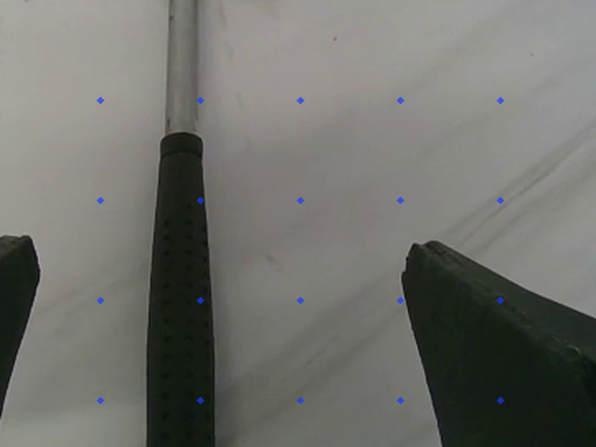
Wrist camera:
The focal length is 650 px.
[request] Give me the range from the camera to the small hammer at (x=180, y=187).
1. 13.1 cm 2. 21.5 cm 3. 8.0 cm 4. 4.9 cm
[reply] 2.
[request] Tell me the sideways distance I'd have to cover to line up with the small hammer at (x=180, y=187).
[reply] Left 1.2 cm
